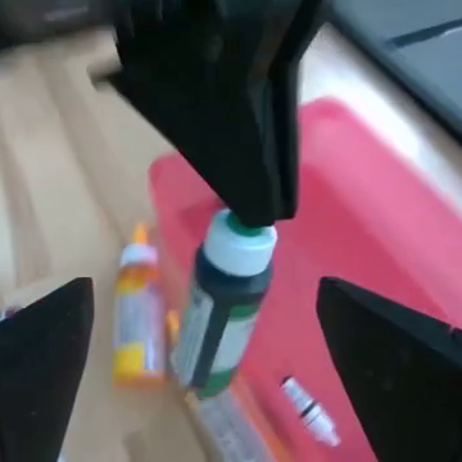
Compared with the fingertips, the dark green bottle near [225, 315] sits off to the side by 1.1 centimeters to the right.
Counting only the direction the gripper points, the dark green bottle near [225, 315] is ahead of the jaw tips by 6.8 centimeters.
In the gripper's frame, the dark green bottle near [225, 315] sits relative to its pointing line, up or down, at 4.7 centimeters down.
